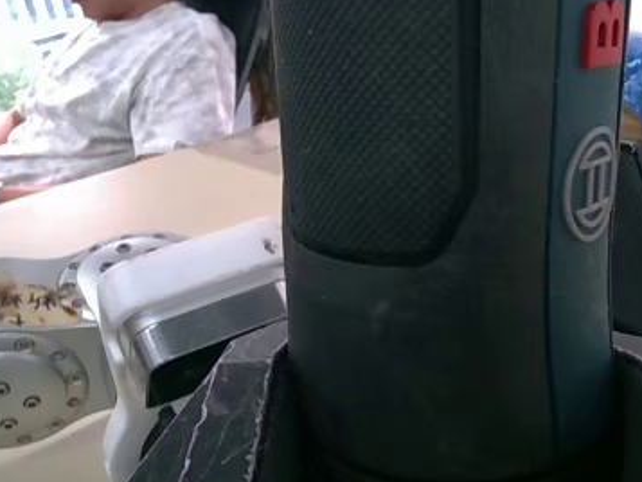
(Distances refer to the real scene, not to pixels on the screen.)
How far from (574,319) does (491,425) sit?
1.3cm

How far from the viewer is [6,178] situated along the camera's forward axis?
115.9 centimetres

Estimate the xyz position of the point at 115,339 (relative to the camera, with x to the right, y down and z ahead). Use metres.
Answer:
(-0.047, 0.023, 0.169)

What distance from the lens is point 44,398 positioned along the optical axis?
0.845 feet

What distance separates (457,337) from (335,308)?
0.042 ft

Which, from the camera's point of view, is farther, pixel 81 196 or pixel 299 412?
pixel 81 196

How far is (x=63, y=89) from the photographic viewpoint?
3.801ft

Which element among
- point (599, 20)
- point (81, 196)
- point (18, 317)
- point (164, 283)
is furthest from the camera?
point (81, 196)

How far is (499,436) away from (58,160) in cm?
116.8

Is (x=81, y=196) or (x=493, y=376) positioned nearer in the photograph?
(x=493, y=376)

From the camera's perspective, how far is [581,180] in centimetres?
6.4

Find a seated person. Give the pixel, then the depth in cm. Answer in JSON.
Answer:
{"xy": [108, 53], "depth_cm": 114.9}

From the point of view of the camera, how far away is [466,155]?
0.061 metres

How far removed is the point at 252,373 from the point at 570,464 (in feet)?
0.115

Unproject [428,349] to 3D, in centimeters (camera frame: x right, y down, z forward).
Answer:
(1.0, 1.0, 6.6)

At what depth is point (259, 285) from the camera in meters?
0.169

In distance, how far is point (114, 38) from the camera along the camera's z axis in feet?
3.799

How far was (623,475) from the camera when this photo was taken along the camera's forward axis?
0.246 ft
